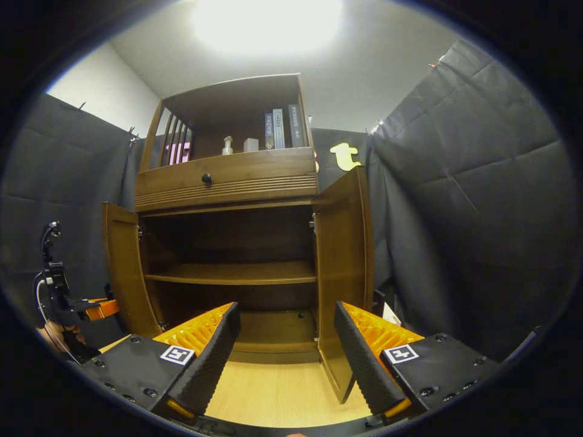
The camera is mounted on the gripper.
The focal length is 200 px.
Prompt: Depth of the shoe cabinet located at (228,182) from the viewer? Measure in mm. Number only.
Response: 479

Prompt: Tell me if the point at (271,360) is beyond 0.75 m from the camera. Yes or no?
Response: no

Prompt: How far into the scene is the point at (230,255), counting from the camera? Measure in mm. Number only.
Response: 790

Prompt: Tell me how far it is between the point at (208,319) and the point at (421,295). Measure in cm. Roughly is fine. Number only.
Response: 103

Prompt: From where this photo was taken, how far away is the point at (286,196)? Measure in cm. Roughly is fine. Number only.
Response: 47

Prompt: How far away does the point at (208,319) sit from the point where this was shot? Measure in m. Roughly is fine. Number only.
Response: 0.11

